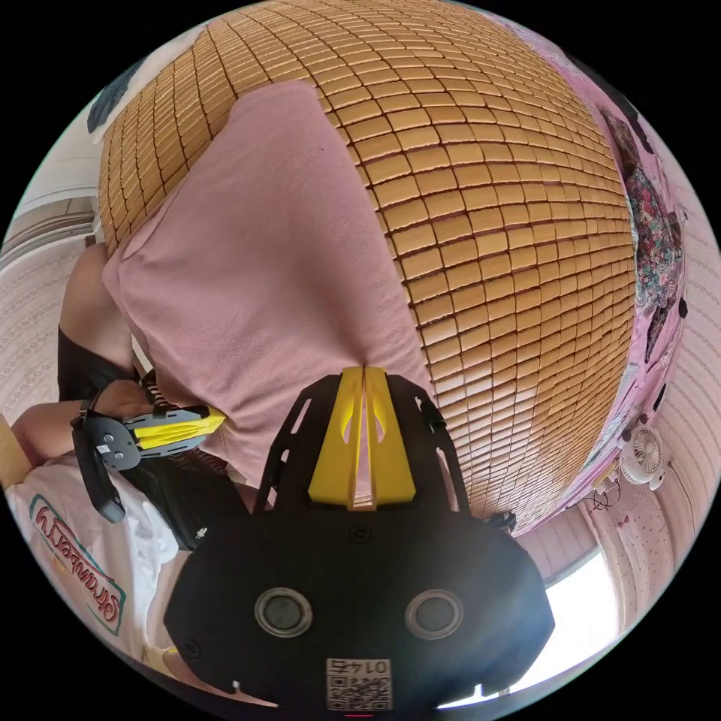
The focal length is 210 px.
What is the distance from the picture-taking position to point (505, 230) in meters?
0.179

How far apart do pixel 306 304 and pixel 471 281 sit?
0.602 ft

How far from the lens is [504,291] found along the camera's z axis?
212 mm

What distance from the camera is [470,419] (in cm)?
29.8

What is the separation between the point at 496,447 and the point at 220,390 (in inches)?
19.04

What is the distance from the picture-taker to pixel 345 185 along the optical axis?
155mm

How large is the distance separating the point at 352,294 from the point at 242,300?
0.402ft

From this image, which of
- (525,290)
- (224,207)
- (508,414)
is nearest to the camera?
(224,207)

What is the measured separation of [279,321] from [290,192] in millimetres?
136

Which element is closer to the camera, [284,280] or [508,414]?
[284,280]

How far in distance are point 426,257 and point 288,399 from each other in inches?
9.08

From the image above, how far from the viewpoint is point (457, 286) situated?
210 millimetres

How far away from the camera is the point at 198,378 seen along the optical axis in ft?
0.819

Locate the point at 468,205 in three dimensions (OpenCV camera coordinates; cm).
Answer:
(11.7, -17.3, 16.9)

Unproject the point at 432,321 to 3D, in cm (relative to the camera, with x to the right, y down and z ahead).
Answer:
(8.4, -5.1, 23.1)

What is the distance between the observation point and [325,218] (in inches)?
6.79

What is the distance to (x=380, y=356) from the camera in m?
0.235

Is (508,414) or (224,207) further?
(508,414)

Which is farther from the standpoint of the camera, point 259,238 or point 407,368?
point 407,368

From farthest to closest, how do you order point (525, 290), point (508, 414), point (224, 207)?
1. point (508, 414)
2. point (525, 290)
3. point (224, 207)

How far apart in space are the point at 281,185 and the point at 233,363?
0.214m

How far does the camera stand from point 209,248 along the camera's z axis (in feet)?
0.584

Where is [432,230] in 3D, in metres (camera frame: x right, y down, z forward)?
(0.076, -0.140, 0.184)
